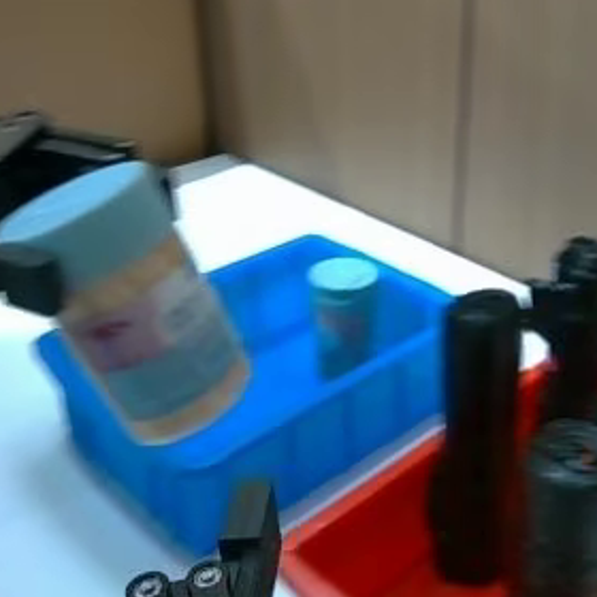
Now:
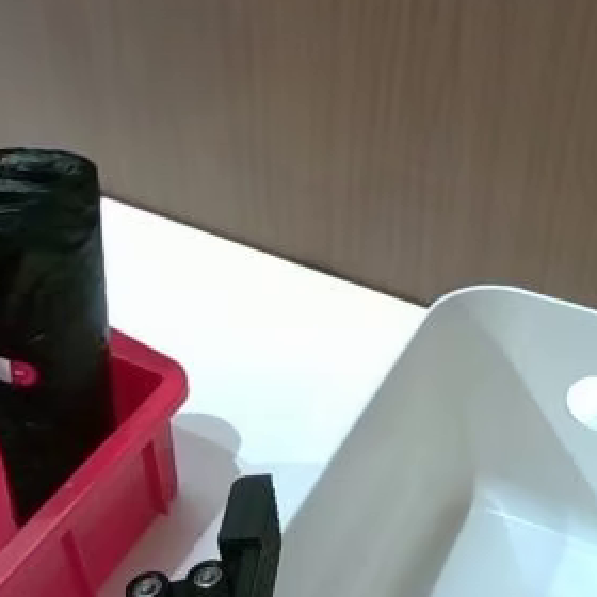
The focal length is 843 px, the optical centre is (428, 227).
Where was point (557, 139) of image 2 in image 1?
out of view
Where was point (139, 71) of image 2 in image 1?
out of view
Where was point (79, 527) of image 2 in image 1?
out of view
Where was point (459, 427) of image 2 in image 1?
out of view
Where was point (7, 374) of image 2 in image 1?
out of view
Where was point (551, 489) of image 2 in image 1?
out of view
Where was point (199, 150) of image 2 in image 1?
out of view
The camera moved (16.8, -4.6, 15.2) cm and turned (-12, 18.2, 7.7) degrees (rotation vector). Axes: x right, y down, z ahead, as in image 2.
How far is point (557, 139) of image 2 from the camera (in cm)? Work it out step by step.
In image 1: out of view, so can't triangulate
Estimated depth ≈ 40.6 cm
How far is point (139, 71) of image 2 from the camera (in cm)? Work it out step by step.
In image 1: out of view, so can't triangulate
Estimated depth ≈ 49.3 cm
